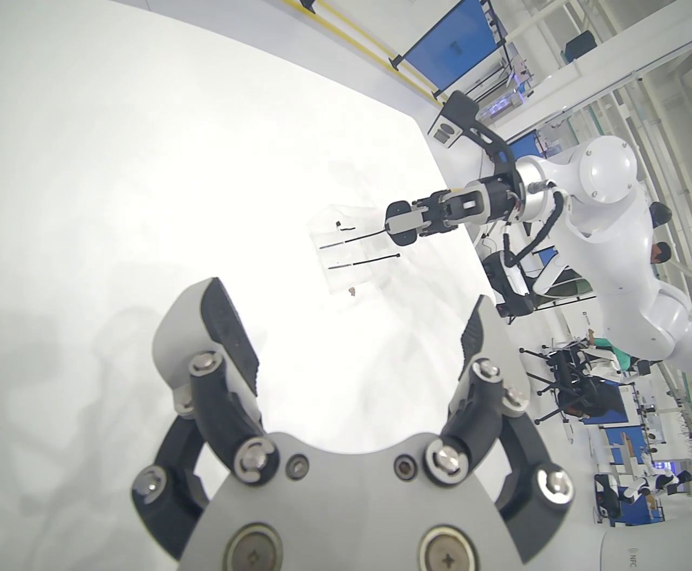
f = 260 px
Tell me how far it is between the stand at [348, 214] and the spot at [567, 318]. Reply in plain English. The vector from the stand at [348, 214] to the spot at [567, 318] has a length of 4819 mm.
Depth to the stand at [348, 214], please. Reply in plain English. In camera coordinates, the stand at [348, 214] has a depth of 376 mm.
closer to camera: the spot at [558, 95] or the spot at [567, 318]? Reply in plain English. Checking the spot at [558, 95] against the spot at [567, 318], the one with less depth is the spot at [558, 95].
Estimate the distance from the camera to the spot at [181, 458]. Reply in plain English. From where the picture was taken, the spot at [181, 458] is about 73 mm away.
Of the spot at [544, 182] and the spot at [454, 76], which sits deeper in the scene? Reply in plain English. From the camera's viewpoint, the farther of the spot at [544, 182] and the spot at [454, 76] is the spot at [454, 76].
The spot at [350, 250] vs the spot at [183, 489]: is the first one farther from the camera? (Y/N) Y
